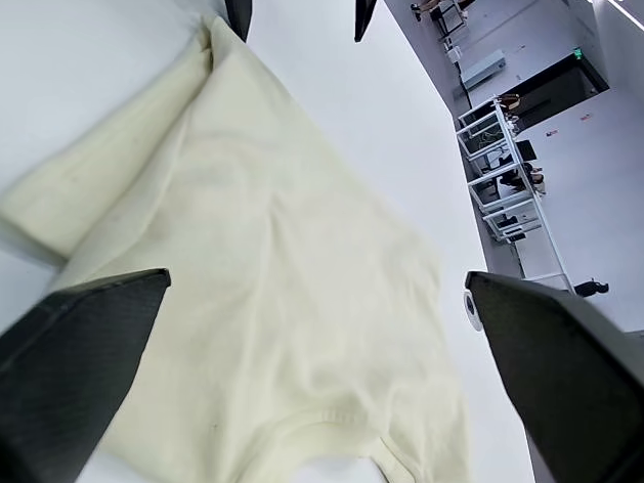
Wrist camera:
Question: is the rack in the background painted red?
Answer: No, the rack in the background is white.

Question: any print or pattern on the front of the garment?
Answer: No, it looks plain, with just soft folds and creases in the fabric.

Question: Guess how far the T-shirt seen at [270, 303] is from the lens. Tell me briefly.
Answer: I'd estimate 0.176 m.

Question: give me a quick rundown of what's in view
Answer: A pale cream garment is spread out on a white tabletop, with its ribbed neckline toward the bottom of the image. Black gripper parts show at the left and right edges, and two more dark tips poke in at the top. In the background on the right there's a white metal rack with items on it, a dark doorway and a green light above it.

